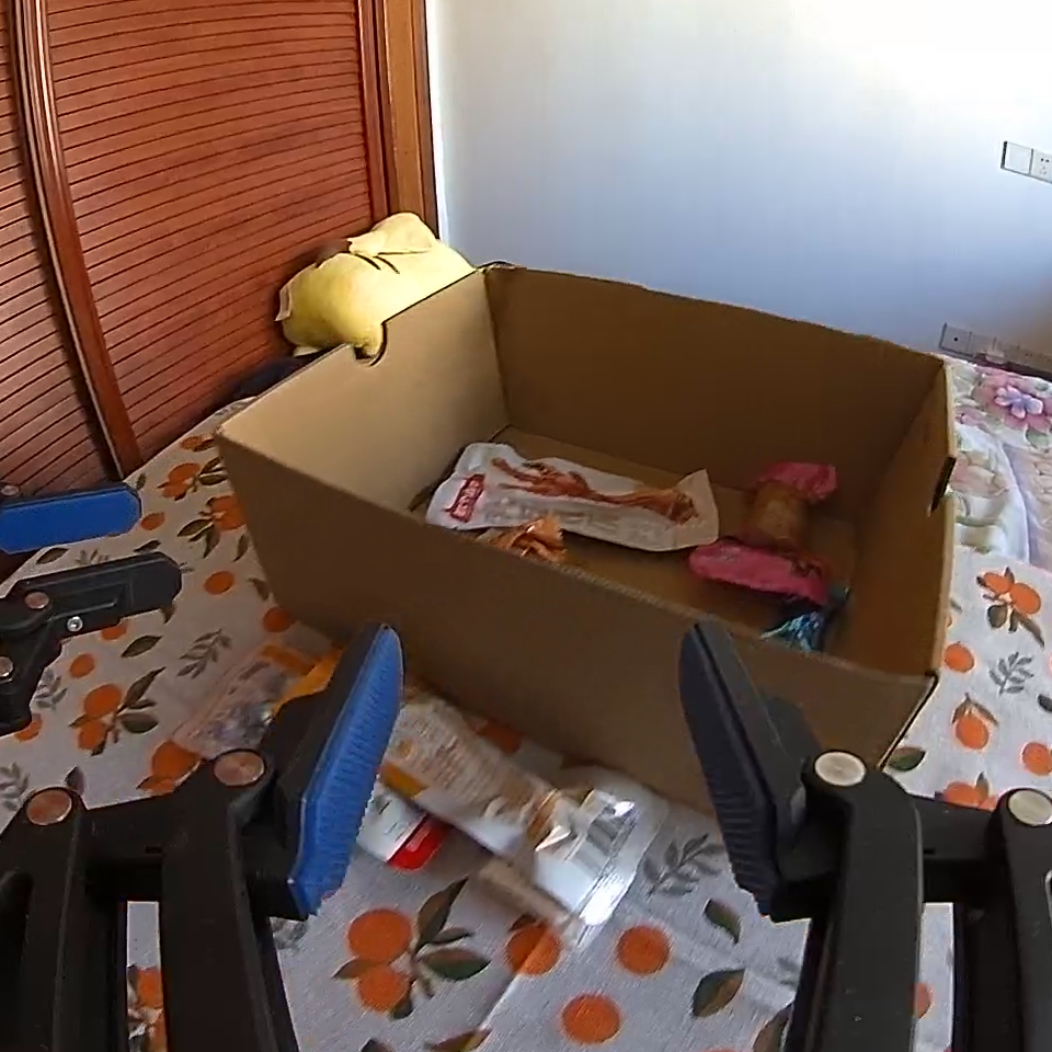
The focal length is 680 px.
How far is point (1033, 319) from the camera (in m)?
1.548
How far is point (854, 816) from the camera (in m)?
0.066
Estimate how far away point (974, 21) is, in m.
1.199
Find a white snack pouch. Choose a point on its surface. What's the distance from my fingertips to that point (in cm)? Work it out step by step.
Where the fingertips would meet: pixel (545, 661), depth: about 12.9 cm
White snack pouch: pixel (493, 487), depth: about 40.7 cm
Ahead = object depth - fingertip depth = 40.7 - 12.9 = 27.8 cm
Right of the fingertips: about -2.9 cm
Down from the fingertips: about -2.9 cm
Straight-line distance = sqrt(ahead^2 + right^2 + down^2) = sqrt(27.8^2 + (-2.9)^2 + (-2.9)^2) = 28.1 cm
